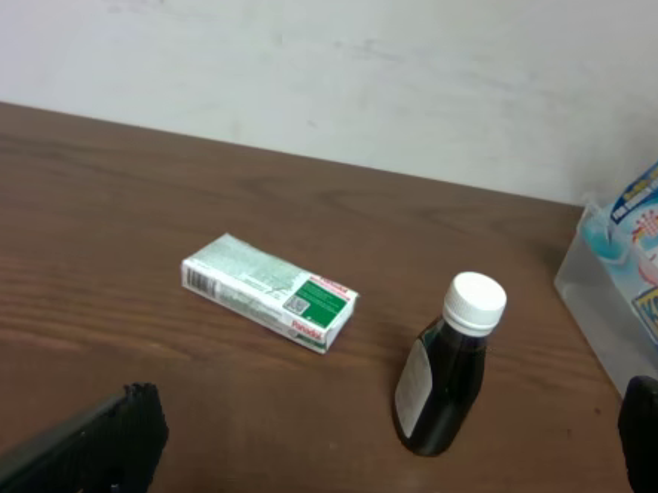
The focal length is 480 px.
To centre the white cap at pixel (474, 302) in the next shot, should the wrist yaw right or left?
Right
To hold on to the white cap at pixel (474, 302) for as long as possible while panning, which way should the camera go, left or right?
Right
